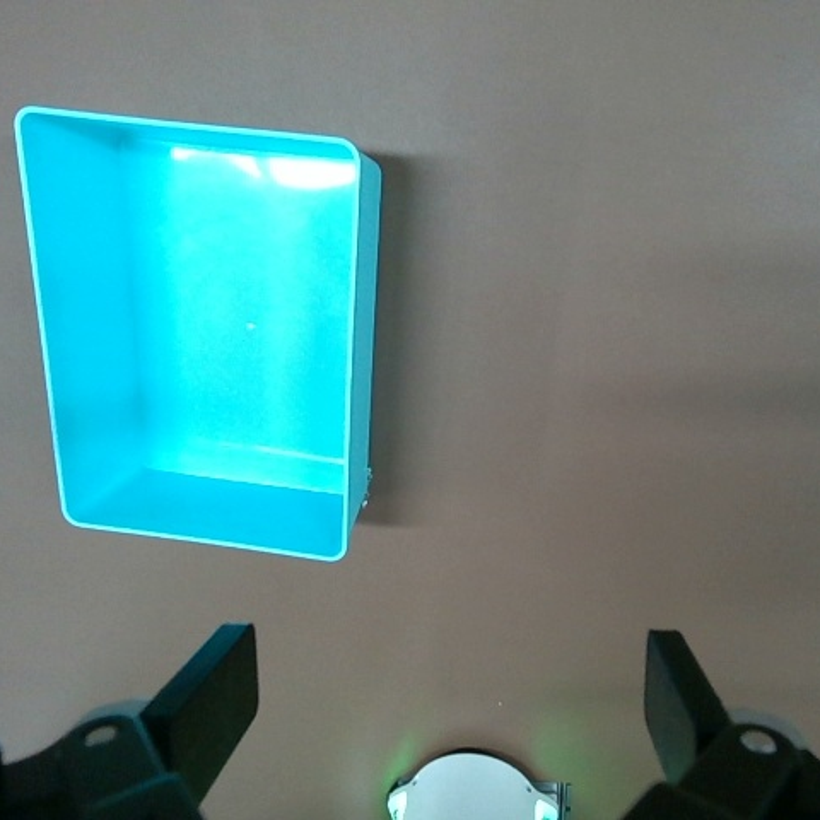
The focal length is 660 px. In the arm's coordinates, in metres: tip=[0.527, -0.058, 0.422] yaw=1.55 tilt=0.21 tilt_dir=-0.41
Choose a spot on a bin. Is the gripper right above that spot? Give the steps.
Bin: at (359, 342)
Where the gripper would land: (520, 352)
Offset right in the picture: about -0.126 m
Offset up in the picture: about 0.018 m
Picture right, in the arm's axes = (cos(yaw), sin(yaw)) = (cos(1.55), sin(1.55)) = (0.021, 1.000)
Picture up, in the arm's axes = (-sin(yaw), cos(yaw)) = (-1.000, 0.021)
Move = offset right * picture right + offset up * picture up = -0.126 * (0.021, 1.000) + 0.018 * (-1.000, 0.021) = (-0.021, -0.126) m
Goal = tip + move = (0.527, -0.058) + (-0.021, -0.126) = (0.506, -0.184) m
Distance to move = sqrt((-0.021)^2 + (-0.126)^2) = 0.128 m
Lined up (within 0.02 m)? 0.128 >= 0.02, so no
